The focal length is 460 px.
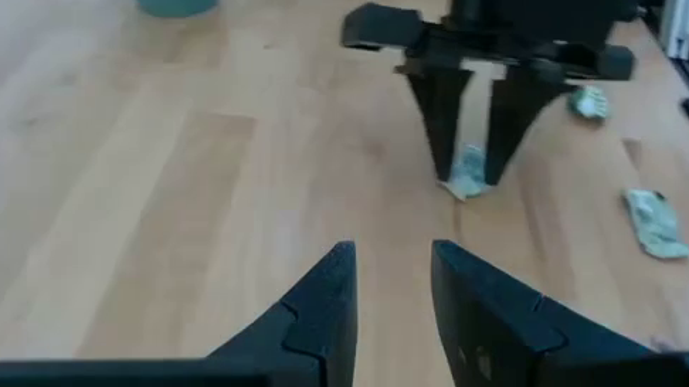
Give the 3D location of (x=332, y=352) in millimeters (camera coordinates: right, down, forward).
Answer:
(-2, 22, 64)

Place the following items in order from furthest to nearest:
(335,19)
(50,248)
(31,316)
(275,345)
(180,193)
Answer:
(335,19) → (180,193) → (50,248) → (31,316) → (275,345)

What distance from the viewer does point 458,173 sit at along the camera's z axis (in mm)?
311

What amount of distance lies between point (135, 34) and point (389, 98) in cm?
22.3

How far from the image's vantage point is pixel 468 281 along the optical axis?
8.2 cm

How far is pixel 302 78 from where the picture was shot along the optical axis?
0.368m

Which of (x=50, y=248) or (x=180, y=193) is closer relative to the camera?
(x=50, y=248)

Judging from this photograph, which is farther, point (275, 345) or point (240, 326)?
point (240, 326)

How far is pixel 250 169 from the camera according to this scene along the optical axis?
0.301 meters

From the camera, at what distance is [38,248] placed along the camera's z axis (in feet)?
0.822

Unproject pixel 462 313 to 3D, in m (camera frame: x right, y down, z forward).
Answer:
(0.022, 0.022, 0.084)

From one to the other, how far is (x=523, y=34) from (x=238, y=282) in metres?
0.198

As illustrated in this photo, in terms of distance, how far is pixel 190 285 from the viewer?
245 millimetres

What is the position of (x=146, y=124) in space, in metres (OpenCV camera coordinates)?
(-0.138, -0.049, 0.320)

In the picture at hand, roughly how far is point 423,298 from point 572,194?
0.459ft

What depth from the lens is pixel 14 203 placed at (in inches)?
10.54

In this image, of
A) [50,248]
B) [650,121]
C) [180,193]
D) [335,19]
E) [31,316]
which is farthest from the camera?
[335,19]

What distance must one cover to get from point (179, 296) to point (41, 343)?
0.064 metres

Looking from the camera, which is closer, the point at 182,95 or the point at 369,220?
the point at 369,220

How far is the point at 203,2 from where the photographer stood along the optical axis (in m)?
0.412

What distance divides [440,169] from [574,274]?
0.101 m

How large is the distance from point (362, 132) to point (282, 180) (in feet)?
0.240

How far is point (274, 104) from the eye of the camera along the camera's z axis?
13.61 inches
